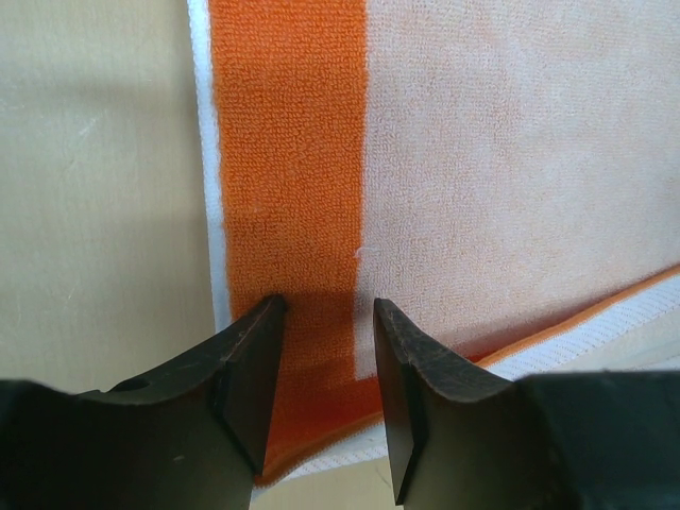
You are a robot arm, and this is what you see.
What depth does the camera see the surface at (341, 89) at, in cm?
14.1 cm
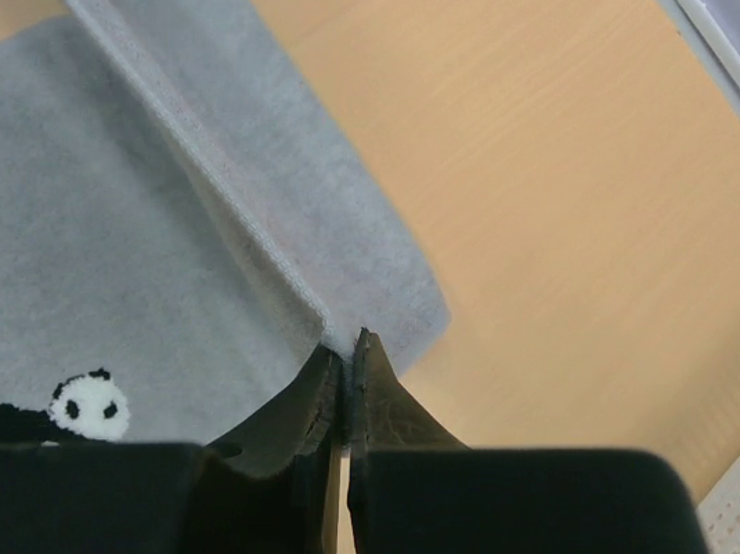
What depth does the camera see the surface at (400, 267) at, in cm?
31.8 cm
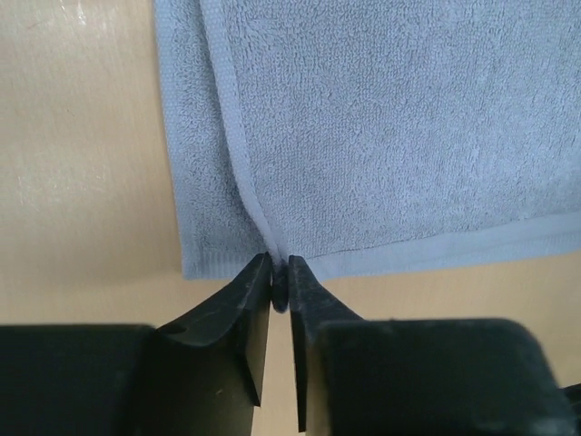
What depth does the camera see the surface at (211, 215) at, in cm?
15.5 cm
